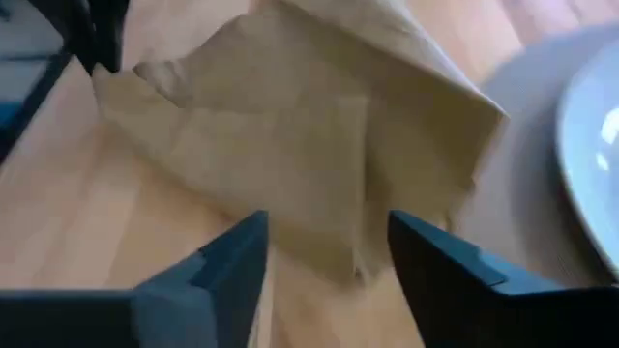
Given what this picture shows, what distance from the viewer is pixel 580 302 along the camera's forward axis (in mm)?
40

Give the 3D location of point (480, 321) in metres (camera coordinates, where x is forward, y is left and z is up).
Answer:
(0.060, -0.033, -0.028)

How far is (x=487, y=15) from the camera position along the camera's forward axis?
0.276m

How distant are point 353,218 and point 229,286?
11.5 cm

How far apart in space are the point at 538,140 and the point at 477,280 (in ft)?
0.606

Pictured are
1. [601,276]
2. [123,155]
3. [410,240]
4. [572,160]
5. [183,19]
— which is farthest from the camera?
[183,19]

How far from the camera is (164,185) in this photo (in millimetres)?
203

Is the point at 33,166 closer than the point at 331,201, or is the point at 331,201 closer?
the point at 331,201

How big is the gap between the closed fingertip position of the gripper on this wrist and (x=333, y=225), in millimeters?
65

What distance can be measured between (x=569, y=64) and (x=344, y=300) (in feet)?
0.801

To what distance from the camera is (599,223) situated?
0.512 feet

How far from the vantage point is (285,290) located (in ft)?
0.527

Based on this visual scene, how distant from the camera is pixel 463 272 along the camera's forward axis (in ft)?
0.212

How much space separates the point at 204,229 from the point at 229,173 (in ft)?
0.124

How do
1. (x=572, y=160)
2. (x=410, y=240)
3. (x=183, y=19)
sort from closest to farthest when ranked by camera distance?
(x=410, y=240) < (x=572, y=160) < (x=183, y=19)

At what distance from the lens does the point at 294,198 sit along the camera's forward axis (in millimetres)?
185

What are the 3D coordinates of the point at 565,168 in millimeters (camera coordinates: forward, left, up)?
(171, -141, 3)

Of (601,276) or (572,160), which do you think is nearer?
(601,276)

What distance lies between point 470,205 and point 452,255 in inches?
4.87

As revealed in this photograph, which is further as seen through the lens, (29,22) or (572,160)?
(29,22)

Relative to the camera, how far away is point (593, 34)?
25.2 centimetres

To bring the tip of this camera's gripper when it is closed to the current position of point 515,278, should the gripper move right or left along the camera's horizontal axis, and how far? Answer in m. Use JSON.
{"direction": "right", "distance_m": 0.029}

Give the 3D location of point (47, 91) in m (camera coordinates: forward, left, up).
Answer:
(0.264, 0.222, 0.070)

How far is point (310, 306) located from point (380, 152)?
0.315 feet

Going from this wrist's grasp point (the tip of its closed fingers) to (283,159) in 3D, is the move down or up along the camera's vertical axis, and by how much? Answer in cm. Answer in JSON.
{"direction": "up", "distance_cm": 2.8}

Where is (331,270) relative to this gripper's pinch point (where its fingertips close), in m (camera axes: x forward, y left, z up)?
(0.055, -0.001, -0.032)

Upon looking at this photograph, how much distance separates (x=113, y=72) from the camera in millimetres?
221
